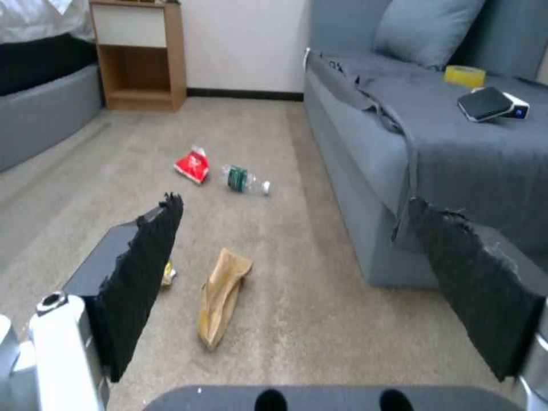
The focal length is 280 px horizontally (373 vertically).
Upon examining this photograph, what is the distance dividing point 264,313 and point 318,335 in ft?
0.407

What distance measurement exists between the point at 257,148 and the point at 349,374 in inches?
36.18

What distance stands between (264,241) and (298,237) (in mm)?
104

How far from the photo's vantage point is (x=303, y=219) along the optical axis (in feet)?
2.928

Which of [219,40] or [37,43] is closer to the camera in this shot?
[37,43]

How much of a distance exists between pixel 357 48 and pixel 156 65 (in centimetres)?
126.2

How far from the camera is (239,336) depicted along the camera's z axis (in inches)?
22.53

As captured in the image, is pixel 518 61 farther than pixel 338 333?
Yes

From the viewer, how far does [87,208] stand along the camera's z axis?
2.869 ft

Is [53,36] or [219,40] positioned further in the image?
[219,40]

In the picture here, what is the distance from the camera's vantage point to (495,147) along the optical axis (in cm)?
51.4

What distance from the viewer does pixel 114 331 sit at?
6.5 cm

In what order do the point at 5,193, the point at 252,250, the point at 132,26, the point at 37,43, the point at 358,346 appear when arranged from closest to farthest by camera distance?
the point at 358,346, the point at 252,250, the point at 5,193, the point at 37,43, the point at 132,26

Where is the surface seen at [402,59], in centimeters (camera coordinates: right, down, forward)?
(60.9, -53.4, 133.3)

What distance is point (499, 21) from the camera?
3.480 feet

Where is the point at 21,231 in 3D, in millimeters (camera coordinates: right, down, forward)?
(-712, 50, 774)

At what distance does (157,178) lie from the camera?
3.423ft

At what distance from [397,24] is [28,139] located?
1683 mm

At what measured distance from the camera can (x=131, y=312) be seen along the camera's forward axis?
0.074 metres

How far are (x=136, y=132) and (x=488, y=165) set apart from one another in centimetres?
140.0

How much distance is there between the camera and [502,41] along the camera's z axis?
1057mm

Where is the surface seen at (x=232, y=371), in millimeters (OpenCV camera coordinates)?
(-81, 229, 517)

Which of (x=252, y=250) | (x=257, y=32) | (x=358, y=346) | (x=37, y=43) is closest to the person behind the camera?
(x=358, y=346)
